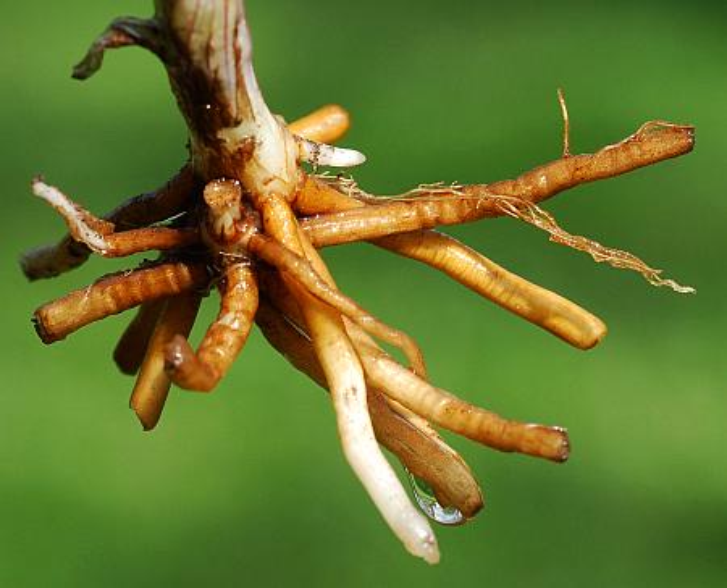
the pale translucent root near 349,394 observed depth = 21.7 centimeters
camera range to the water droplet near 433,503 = 23.8 centimeters
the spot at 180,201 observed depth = 22.5 centimeters
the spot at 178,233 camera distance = 22.3 centimeters
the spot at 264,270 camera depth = 22.3 centimeters
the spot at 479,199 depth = 22.9 centimeters
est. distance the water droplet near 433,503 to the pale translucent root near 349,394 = 2.6 centimeters
